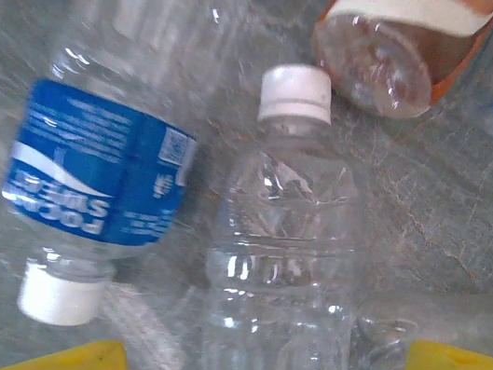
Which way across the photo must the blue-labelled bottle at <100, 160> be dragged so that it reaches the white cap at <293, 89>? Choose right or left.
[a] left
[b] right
b
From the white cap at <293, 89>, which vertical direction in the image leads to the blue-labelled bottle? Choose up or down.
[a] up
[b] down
b
